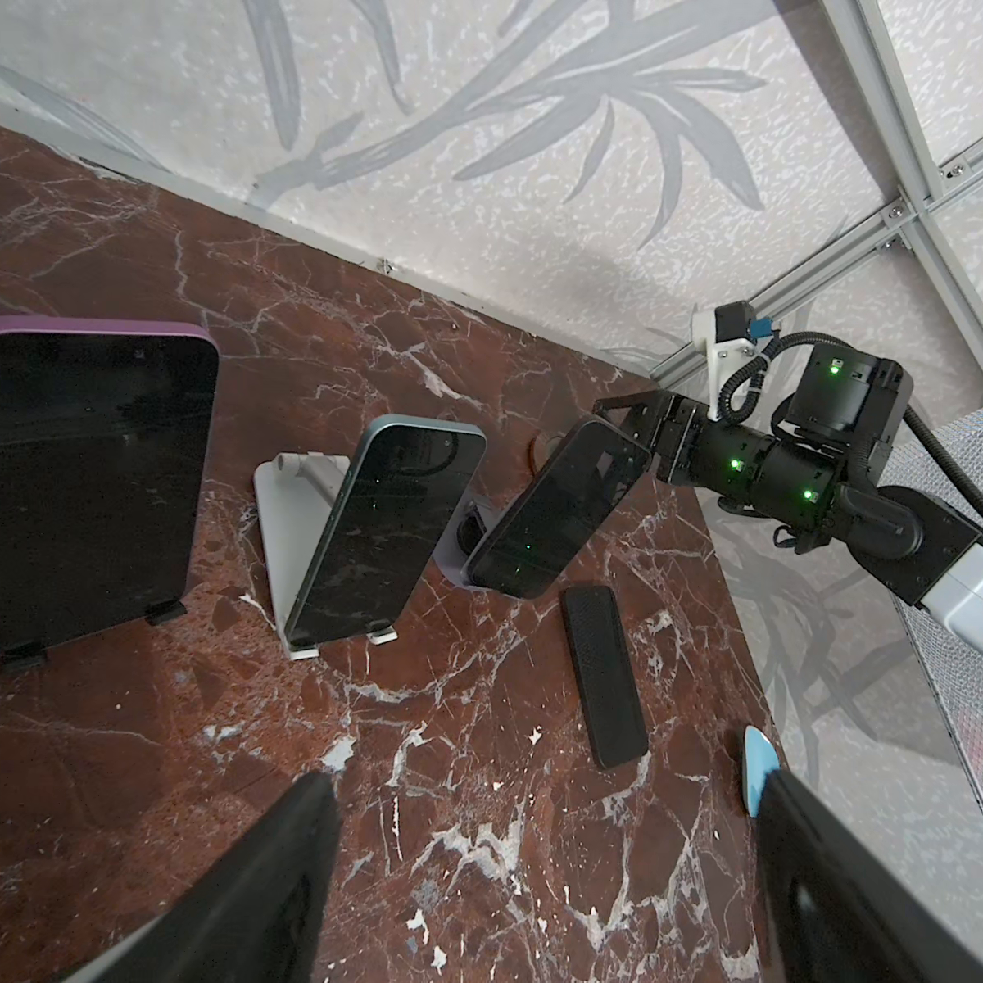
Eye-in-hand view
toward the white folding stand at 297,482, the camera-relative depth direction for the purple-cased smartphone at 84,397: farther
To be in the horizontal centre of the wrist-camera image, the white folding stand at 297,482 would need to be nudged to the right.
Compared with the purple-cased smartphone at 84,397, the dark smartphone at 597,462 sits to the right in the photo.
the depth move for the dark smartphone at 597,462 to reach the purple-cased smartphone at 84,397, relative to the camera, is closer
